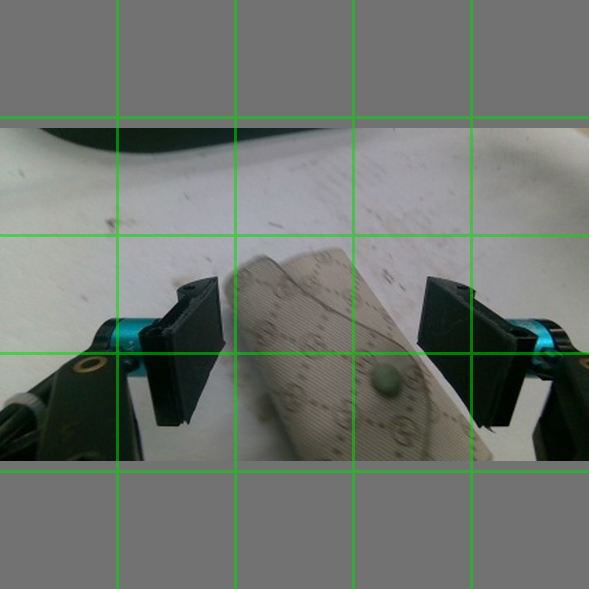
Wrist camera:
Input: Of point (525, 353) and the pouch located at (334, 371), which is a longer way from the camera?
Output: I think the pouch located at (334, 371).
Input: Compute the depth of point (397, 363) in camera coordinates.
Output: It's roughly 108 millimetres from the lens.
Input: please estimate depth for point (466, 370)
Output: It's about 81 millimetres away.
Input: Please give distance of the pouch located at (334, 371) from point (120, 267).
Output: About 107 millimetres, straight-line.
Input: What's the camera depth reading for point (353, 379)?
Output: I'd estimate 112 millimetres.
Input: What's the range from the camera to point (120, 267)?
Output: Somewhere near 139 millimetres.
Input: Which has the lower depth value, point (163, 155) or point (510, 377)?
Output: Pretty sure it's point (510, 377).
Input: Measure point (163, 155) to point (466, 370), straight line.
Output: 198 millimetres
